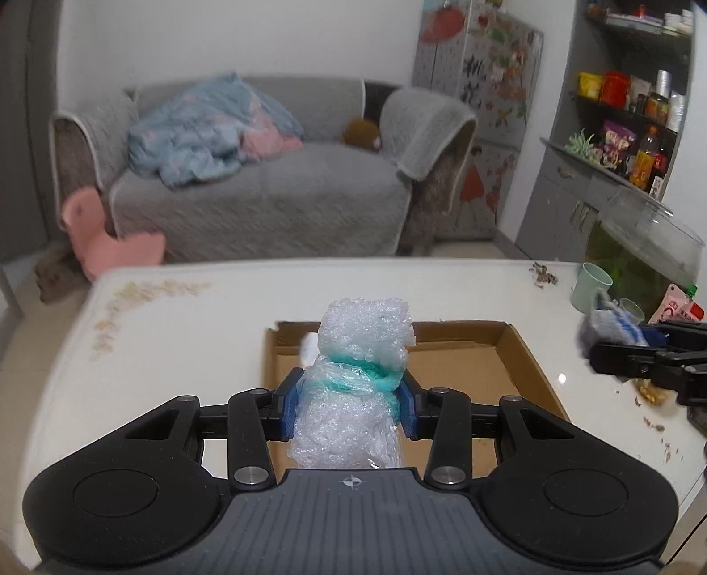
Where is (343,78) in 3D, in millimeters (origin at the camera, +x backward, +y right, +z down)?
(-1391, -45, -991)

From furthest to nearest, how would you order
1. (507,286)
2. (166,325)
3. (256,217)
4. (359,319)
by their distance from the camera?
(256,217)
(507,286)
(166,325)
(359,319)

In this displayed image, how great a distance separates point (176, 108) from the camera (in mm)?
1076

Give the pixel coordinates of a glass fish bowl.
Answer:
(648, 248)

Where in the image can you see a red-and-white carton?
(678, 304)

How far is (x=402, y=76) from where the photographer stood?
152.2 cm

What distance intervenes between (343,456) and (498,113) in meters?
1.635

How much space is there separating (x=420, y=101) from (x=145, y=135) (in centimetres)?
105.8

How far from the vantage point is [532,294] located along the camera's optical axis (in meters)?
0.574

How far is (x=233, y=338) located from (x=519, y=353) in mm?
361

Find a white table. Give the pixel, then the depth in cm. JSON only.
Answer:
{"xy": [174, 331], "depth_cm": 38.7}

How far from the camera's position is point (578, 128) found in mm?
1149

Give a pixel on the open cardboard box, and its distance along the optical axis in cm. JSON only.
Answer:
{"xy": [526, 354], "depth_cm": 37.8}

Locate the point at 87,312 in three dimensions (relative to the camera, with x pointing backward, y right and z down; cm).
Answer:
(-38.2, -38.8, 3.0)

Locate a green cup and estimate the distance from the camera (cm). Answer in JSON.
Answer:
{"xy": [591, 287], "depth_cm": 52.9}

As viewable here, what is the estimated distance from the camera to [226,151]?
1.065 m

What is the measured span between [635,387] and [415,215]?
3.436 ft

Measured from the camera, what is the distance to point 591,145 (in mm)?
1089

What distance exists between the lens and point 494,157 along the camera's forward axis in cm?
145.3

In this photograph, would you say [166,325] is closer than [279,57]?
Yes

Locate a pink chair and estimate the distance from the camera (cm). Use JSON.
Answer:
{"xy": [111, 242], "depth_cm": 90.1}

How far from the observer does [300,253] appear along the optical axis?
1.238m

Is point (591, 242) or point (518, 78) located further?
point (518, 78)
